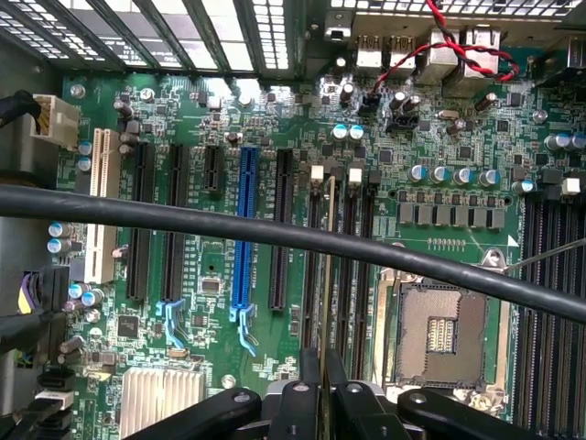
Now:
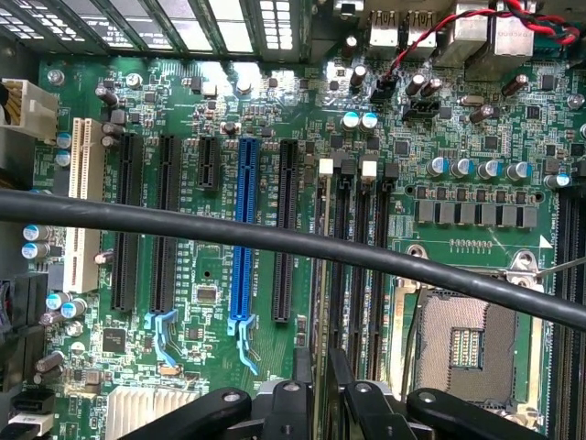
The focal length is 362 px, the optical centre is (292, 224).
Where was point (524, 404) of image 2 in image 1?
[492, 385]
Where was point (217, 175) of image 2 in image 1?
[221, 179]
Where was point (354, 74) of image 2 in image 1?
[343, 91]
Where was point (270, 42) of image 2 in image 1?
[268, 62]
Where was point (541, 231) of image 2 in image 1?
[509, 231]
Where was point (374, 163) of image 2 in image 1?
[359, 170]
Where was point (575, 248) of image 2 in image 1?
[538, 247]
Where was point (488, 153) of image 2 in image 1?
[462, 161]
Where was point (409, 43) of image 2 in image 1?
[391, 64]
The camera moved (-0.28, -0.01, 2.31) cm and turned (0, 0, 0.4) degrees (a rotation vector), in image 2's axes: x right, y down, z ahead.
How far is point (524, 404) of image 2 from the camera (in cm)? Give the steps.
Match in image 1: (492, 385)
Lens distortion: small
With the camera's turn undone = (492, 385) rotated by (0, 0, -0.4) degrees = (493, 384)
Shift in x = 493 - 524 = -31 px
Pixels from centre = 493 - 292 = 201 px
Depth = (focal length * move right - pixels from centre * move ahead) / shift = (362 * (-0.28) - 201 * 2.31) / (-31) = (-101.36 - 464.31) / (-31) = -565.67 / (-31) = 18.2 cm
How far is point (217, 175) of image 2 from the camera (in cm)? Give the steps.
Match in image 1: (221, 179)
Lens distortion: small
With the camera's turn undone = (221, 179) rotated by (0, 0, -0.4) degrees = (221, 179)
Shift in x = 221 - 217 = 4 px, too small to triangulate
Estimated depth ≈ 18.6 cm
